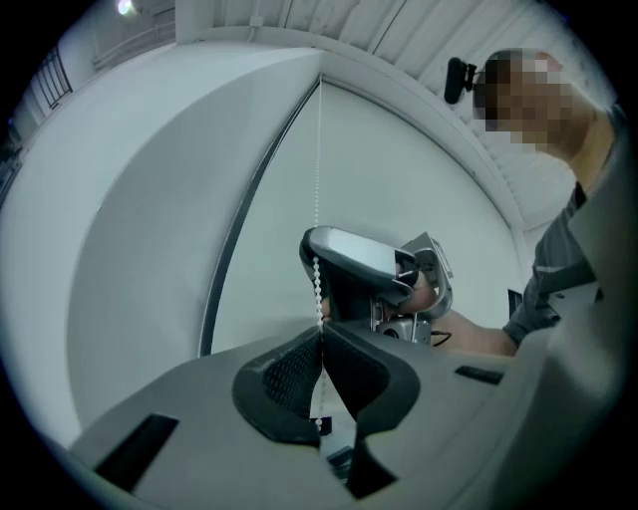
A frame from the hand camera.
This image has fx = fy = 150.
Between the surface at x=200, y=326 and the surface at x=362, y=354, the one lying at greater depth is the surface at x=200, y=326.
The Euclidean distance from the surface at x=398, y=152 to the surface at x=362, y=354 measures 74.3 cm.
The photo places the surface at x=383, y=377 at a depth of 5.4 cm.
